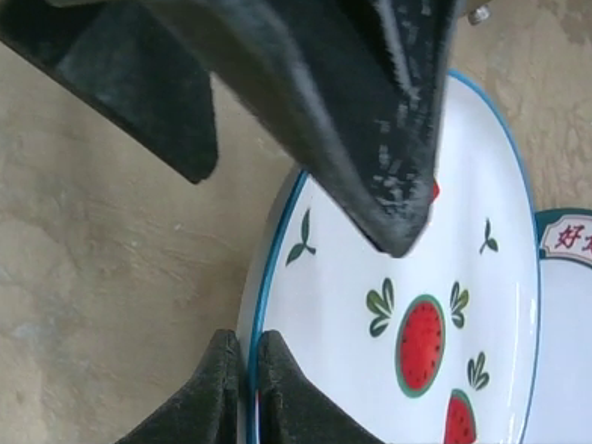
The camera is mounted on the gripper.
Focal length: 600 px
Which is nearer in depth, the point at x=121, y=194 or the point at x=243, y=55?
point at x=243, y=55
depth check: the point at x=562, y=180 vs the point at x=441, y=307, which is farther
point at x=562, y=180
Please compute the straight-line distance between the point at x=562, y=180 and the point at x=121, y=194. Measure in cm. Number only.
24.0
How far would I have to move to get from the point at x=169, y=304 to the point at x=441, y=307 in a straight line in cm? Number only.
11.2
What distance is the point at x=169, y=304 from the camera at in cm? Number only.
25.0
What depth does the camera see the point at x=41, y=80 at in cm? Number only.
23.8
Judging from the image, how far is the point at x=243, y=55 from the point at x=138, y=192 in cm? Number only.
17.6
